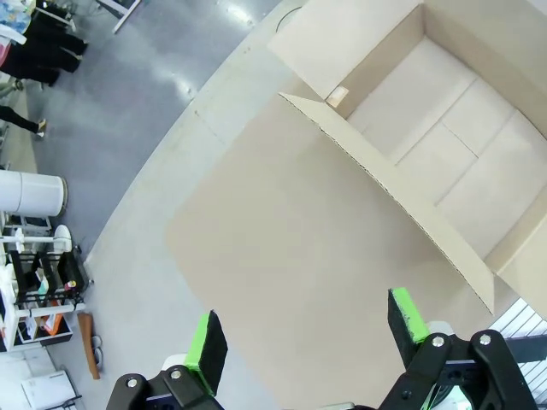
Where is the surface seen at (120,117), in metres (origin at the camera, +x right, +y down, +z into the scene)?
(-1.124, -0.679, 2.050)

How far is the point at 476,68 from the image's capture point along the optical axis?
42.0cm

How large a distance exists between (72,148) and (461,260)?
2.90 meters

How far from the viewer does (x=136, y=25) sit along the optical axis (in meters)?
2.12

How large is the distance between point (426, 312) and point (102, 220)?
217.1 centimetres

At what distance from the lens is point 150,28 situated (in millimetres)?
2032

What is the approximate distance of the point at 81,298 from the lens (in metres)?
2.09

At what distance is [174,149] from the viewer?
1.77 meters

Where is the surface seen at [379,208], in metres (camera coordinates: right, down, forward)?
(0.179, 0.000, 0.497)

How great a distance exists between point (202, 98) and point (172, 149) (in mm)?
357

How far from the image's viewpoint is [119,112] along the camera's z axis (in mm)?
2065

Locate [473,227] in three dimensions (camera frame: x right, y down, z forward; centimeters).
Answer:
(32.6, 3.0, 42.8)

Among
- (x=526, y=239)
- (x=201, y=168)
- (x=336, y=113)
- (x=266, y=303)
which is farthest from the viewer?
(x=201, y=168)

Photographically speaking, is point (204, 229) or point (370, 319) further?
point (204, 229)

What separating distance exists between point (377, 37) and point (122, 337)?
7.276 ft

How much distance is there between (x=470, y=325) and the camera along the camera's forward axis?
16.26 inches

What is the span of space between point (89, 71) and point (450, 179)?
3023mm

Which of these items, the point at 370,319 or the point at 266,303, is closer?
the point at 370,319

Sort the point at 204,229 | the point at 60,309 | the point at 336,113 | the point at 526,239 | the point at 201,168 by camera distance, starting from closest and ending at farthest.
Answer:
the point at 526,239
the point at 336,113
the point at 204,229
the point at 201,168
the point at 60,309

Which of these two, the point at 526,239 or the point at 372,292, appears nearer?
the point at 526,239

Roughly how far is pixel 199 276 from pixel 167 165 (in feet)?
4.26

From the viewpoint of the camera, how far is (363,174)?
1.676 ft

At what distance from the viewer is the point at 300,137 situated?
1.849 ft
